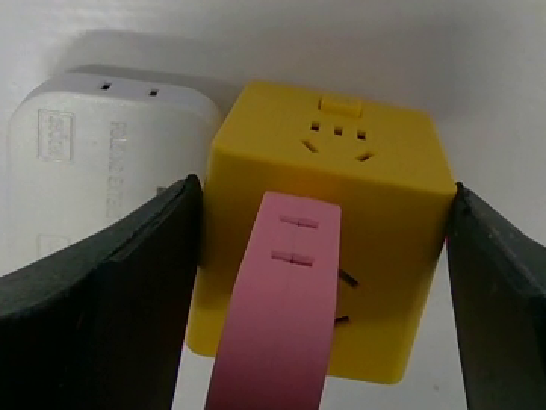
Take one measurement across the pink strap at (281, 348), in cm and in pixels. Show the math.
Real size ~ 1.7 cm
Edges: (221, 336), (329, 359)
Size in pixels = sqrt((329 - 221)**2 + (359 - 336)**2) = 110 px
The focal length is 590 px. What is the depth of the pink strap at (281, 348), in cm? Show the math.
Distance from the camera = focal length * real size / size in pixels = 590 * 1.7 / 110 = 9.1 cm
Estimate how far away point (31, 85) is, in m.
0.18
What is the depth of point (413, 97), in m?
0.20
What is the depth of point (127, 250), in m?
0.10
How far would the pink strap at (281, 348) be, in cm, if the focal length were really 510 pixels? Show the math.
Distance from the camera = focal length * real size / size in pixels = 510 * 1.7 / 110 = 7.9 cm
